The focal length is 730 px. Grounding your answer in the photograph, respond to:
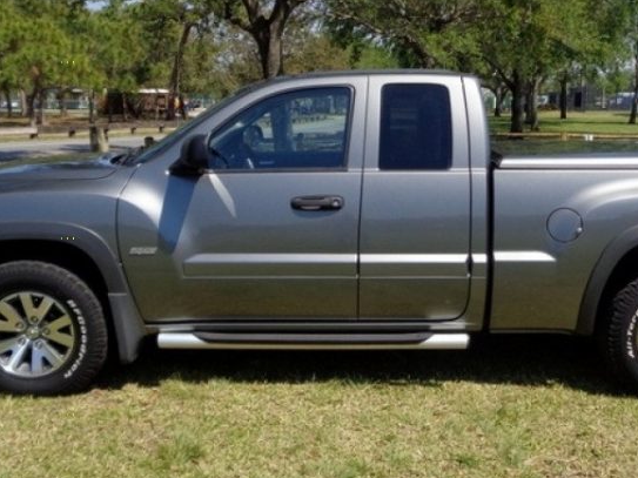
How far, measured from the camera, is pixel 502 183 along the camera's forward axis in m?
3.95

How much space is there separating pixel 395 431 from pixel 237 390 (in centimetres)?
104

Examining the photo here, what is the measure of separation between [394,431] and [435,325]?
0.68m

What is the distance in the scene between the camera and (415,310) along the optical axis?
4117 mm

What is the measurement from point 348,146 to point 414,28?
1872 centimetres

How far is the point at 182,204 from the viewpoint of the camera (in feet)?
13.5

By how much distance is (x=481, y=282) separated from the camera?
13.1ft

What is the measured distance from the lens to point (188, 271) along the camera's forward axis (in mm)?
4127

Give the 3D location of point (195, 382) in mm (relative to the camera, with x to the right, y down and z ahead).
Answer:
(-734, 865, 4484)

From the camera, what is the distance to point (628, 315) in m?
3.94

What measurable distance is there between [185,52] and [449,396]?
4634 cm

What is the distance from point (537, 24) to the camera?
20463 mm

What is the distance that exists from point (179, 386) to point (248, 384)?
15.9 inches

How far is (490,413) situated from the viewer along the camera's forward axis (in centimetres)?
393

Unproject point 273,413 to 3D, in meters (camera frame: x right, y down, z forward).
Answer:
(-0.24, 0.95, 4.01)

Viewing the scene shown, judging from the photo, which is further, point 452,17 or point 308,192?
point 452,17

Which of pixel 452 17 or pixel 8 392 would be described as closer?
pixel 8 392

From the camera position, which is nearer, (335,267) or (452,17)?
(335,267)

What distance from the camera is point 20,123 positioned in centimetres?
4951

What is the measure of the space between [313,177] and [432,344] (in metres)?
1.15

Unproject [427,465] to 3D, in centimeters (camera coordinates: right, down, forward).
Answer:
(51, 107, 341)
